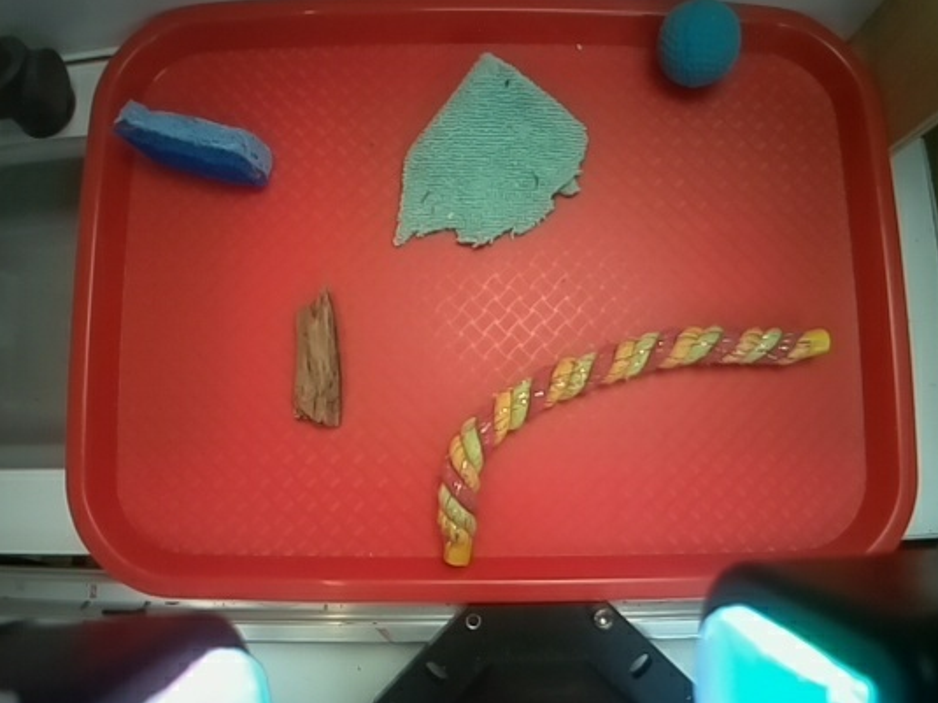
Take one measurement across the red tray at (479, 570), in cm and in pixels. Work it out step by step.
Physical span ≈ 41.5 cm
Edge pixels: (76, 299), (902, 299)
Apparent span = 902 − 76 = 826 px
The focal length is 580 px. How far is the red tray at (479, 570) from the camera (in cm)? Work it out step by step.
Depth = focal length × physical span ÷ apparent span = 580 × 41.5 ÷ 826 = 29.1 cm
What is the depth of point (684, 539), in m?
0.279
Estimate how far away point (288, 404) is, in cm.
28.2
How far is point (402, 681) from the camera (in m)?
0.252
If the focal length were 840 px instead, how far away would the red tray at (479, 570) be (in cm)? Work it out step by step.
Depth = focal length × physical span ÷ apparent span = 840 × 41.5 ÷ 826 = 42.2 cm
